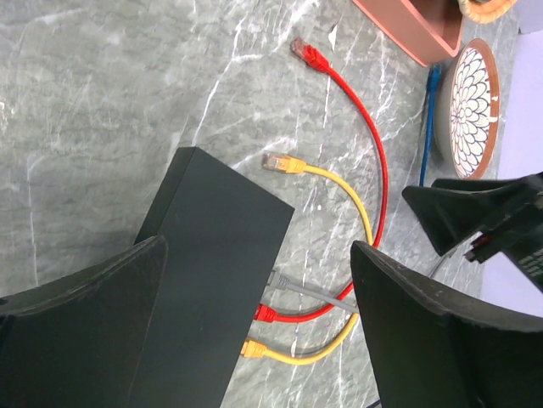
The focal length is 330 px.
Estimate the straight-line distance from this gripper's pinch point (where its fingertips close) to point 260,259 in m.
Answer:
0.101

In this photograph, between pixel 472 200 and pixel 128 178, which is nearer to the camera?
pixel 128 178

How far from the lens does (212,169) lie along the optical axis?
0.212 meters

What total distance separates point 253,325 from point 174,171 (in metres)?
0.152

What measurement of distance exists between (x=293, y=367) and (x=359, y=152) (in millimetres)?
232

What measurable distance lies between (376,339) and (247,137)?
185 millimetres

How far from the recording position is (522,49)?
2.403ft

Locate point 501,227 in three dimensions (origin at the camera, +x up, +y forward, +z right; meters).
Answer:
(-0.018, 0.284, 0.200)

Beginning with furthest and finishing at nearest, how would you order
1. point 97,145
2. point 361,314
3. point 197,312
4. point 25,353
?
point 197,312, point 97,145, point 361,314, point 25,353

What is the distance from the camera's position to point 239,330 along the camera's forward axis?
24.2cm

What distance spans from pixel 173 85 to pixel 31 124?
8.4cm

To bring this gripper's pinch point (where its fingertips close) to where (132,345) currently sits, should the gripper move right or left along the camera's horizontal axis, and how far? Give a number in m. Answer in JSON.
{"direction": "left", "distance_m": 0.042}

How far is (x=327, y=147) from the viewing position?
1.060 feet

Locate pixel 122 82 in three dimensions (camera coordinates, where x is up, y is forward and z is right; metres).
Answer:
(0.073, 0.194, -0.087)

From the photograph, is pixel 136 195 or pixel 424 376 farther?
pixel 136 195

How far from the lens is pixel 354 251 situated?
0.465ft

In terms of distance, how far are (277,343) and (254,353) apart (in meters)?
0.048

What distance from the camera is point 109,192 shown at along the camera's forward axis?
0.196 metres

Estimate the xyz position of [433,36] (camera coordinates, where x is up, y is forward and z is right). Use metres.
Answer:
(0.190, 0.369, 0.184)

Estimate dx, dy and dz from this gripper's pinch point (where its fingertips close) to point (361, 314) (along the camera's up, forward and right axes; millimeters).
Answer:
(-24, -20, 42)

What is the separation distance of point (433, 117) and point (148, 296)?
0.451 metres

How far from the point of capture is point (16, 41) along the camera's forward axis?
16.0 cm

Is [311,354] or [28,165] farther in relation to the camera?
[311,354]

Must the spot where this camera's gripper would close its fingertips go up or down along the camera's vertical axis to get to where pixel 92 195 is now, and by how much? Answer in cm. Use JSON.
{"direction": "up", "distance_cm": 2.4}

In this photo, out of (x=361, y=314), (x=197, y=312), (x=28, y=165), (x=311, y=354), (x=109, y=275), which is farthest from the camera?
(x=311, y=354)

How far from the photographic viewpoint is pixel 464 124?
53.0 cm

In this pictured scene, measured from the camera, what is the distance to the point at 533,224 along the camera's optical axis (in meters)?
0.266
